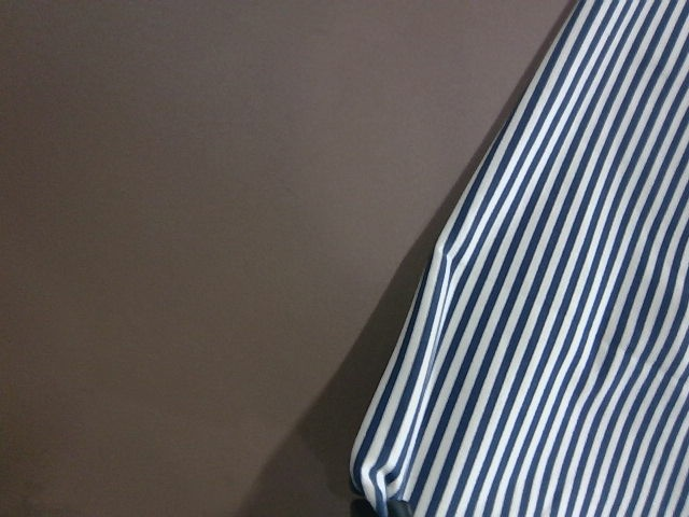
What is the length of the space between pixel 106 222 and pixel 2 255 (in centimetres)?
4.2

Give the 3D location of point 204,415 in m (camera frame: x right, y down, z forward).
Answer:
(-0.054, 0.059, 0.192)

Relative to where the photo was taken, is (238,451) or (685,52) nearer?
(238,451)

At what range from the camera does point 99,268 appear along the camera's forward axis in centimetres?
19.6

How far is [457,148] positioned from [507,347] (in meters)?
0.081

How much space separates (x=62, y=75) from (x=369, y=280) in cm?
14.8

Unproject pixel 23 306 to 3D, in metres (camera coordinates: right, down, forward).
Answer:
(-0.125, 0.017, 0.194)

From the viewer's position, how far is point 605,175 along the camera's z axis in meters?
0.208

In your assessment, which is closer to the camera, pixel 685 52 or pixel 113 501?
pixel 113 501

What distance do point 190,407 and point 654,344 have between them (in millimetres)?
185

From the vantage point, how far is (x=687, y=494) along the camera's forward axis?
197 mm

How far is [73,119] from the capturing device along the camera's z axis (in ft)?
0.654

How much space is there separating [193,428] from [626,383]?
171mm

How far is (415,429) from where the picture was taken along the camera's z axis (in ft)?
0.587

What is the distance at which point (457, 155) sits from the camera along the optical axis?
202 millimetres

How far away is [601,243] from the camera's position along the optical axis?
204 millimetres

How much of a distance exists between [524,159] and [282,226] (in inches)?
3.98

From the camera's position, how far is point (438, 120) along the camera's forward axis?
7.99 inches

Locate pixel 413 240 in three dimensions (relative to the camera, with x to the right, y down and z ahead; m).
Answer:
(0.027, -0.008, 0.199)

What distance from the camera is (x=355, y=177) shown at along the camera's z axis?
0.659 feet
